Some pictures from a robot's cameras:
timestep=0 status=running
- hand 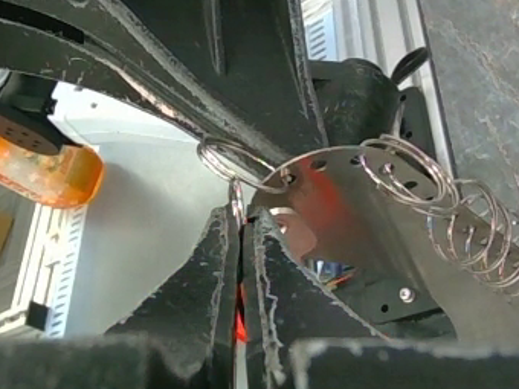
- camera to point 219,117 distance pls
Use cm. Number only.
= 16.6
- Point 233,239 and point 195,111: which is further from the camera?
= point 195,111
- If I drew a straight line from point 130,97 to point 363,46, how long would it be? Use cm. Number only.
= 48.0
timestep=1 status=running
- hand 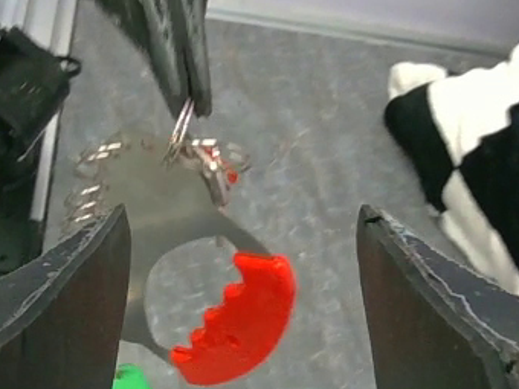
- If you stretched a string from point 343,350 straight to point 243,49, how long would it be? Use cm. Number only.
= 34.2
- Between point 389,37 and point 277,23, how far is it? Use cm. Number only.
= 15.7
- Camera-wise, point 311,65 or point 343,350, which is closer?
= point 343,350
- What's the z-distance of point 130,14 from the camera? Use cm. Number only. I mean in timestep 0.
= 17.0
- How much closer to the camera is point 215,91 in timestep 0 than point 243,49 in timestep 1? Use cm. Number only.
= 55.9
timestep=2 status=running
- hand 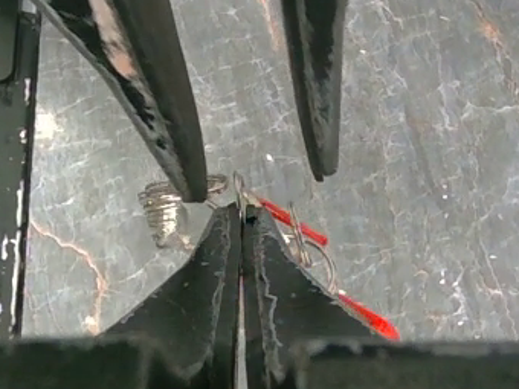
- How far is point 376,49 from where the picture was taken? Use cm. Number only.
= 48.1
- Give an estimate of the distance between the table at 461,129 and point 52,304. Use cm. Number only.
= 31.2
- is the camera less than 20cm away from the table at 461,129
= No
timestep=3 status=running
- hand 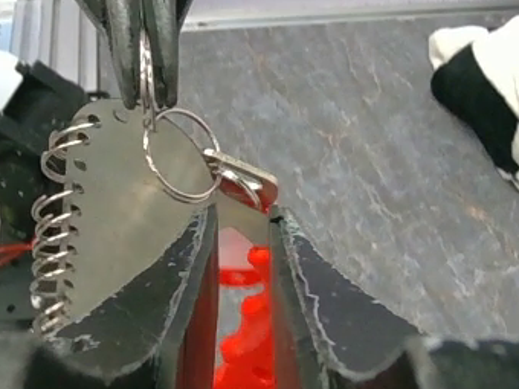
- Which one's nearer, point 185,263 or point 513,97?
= point 185,263
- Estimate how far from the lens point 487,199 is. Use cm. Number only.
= 61.1
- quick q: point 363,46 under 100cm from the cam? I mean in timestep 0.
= Yes
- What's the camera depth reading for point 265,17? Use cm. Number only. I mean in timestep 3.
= 74.2
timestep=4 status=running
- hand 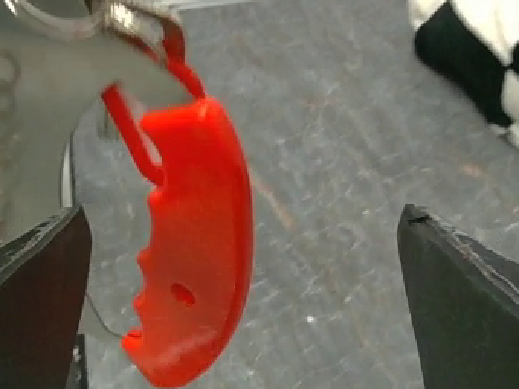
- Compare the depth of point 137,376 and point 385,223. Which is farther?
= point 385,223
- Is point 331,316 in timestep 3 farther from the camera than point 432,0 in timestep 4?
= No
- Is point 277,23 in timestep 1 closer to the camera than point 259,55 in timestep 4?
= No
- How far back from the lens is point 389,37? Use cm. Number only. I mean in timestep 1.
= 82.4
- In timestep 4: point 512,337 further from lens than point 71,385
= No
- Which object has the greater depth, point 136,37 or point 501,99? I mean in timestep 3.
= point 501,99
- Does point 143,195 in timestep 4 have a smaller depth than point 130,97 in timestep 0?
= No
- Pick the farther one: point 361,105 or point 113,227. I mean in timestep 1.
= point 361,105
